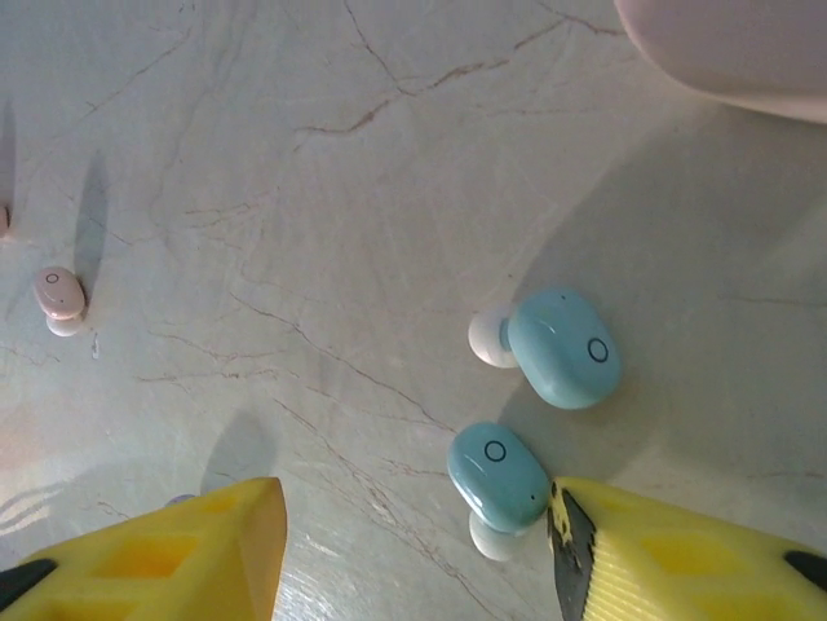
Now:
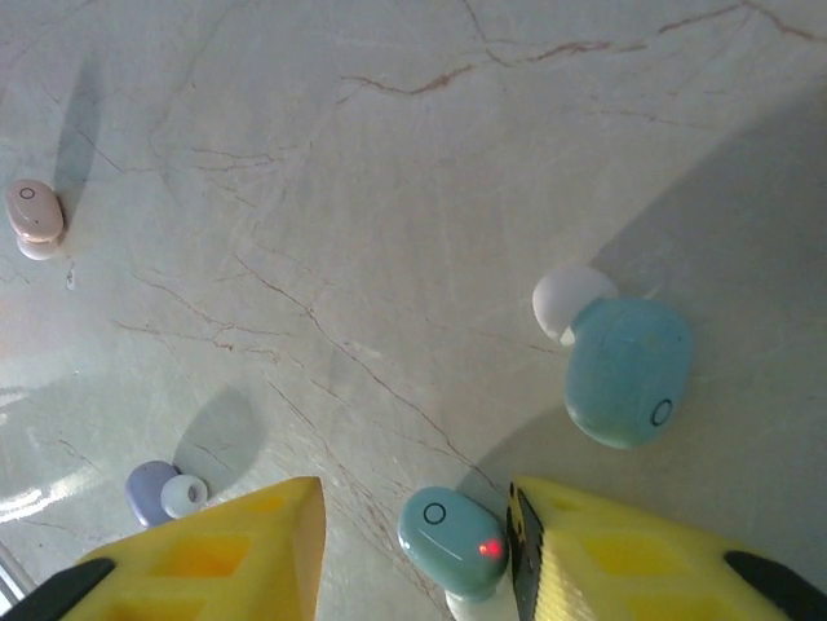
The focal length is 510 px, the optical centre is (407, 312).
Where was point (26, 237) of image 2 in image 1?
[54, 316]
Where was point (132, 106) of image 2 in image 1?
[133, 188]
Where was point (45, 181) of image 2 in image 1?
[67, 267]
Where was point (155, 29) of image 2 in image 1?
[145, 122]
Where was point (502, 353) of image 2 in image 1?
[451, 324]
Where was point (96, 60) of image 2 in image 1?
[100, 157]
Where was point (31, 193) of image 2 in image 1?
[55, 277]
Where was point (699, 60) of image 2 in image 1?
[546, 63]
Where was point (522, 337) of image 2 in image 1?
[464, 306]
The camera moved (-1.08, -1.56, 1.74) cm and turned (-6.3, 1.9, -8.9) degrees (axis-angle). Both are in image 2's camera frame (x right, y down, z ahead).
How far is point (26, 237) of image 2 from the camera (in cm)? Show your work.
Same point in image 1: (54, 316)
Lens distortion: small
Without the rotation = (54, 316) rotated by (6.3, -1.9, 8.9) degrees = (32, 201)
Shift in y = 201 - 237 = -36 px
Pixels from centre = 201 - 312 = -111 px
Depth = (focal length · move down - pixels from centre · move ahead) / shift = (510 · (-1.56) - (-111) · 1.74) / (-36) = (-795.6 - (-193.14)) / (-36) = -602.46 / (-36) = 16.7 cm
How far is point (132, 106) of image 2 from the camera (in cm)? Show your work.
Same point in image 1: (133, 188)
Lens distortion: small
Without the rotation = (133, 188) rotated by (6.3, -1.9, 8.9) degrees = (128, 79)
Shift in y = 79 - 106 = -27 px
Pixels from centre = 79 - 312 = -233 px
Depth = (focal length · move down - pixels from centre · move ahead) / shift = (510 · (-1.56) - (-233) · 1.74) / (-27) = (-795.6 - (-405.42)) / (-27) = -390.18 / (-27) = 14.5 cm
